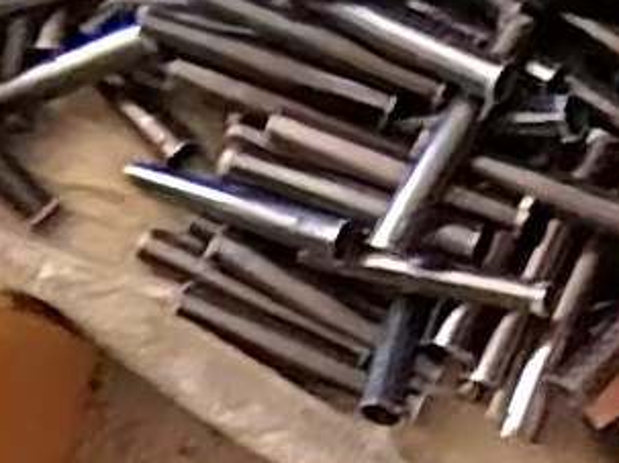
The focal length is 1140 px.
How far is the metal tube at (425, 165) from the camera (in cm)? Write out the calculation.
Opposite edges: (473, 98), (380, 253)
Actual size ≈ 9.4 cm
Apparent size = √((473 − 380)² + (253 − 98)²) = 181 px
Depth = focal length × actual size ÷ apparent size = 1140 × 9.4 ÷ 181 = 59.2 cm
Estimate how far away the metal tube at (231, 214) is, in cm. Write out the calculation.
Opposite edges: (126, 171), (357, 248)
Actual size ≈ 14.0 cm
Apparent size = √((357 − 126)² + (248 − 171)²) = 243 px
Depth = focal length × actual size ÷ apparent size = 1140 × 14.0 ÷ 243 = 65.7 cm
